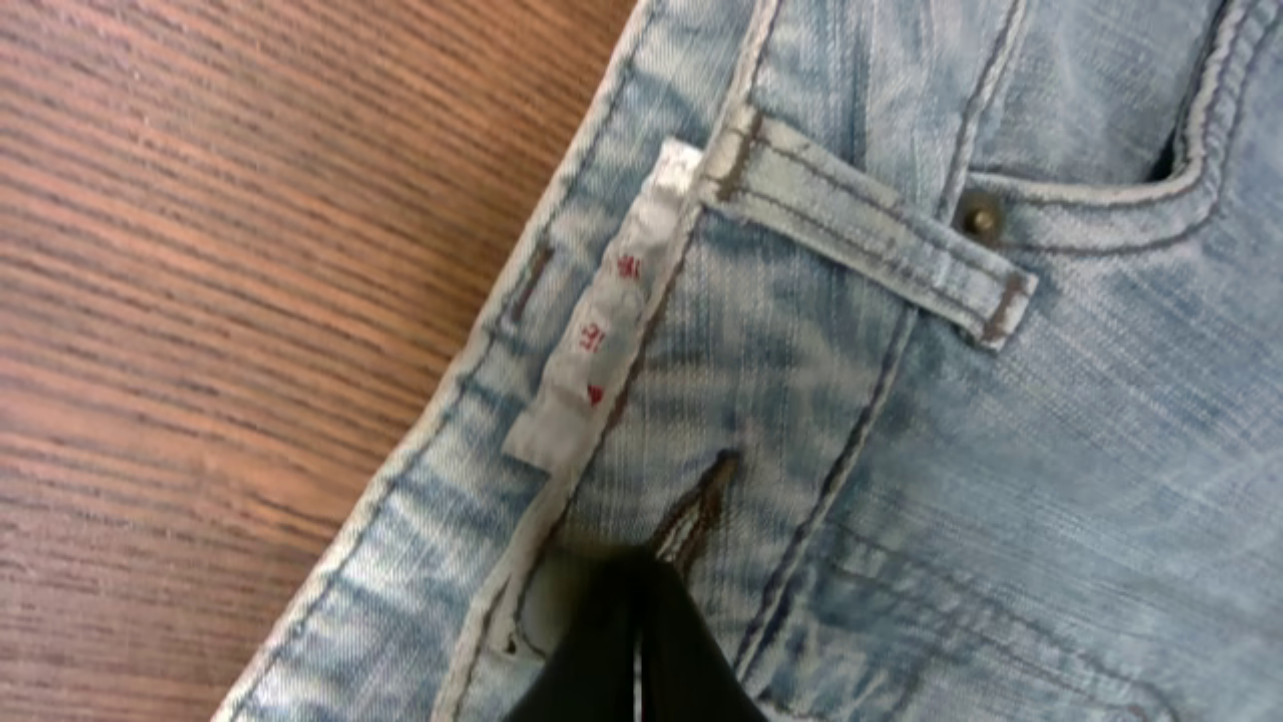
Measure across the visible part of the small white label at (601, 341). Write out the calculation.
Physical size: about 5.1 cm
Edge pixels: (535, 466), (701, 155)
Size in the image = sqrt((701 - 535)^2 + (466 - 155)^2) = 353 px
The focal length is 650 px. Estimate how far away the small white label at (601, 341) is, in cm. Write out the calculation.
Distance from the camera = focal length * physical size / size in the image = 650 * 5.1 / 353 = 9.4 cm
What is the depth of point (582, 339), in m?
0.09
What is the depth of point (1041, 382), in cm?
11.2
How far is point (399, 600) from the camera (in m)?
0.10
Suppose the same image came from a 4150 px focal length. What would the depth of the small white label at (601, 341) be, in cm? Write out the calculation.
Distance from the camera = focal length * physical size / size in the image = 4150 * 5.1 / 353 = 60.0 cm
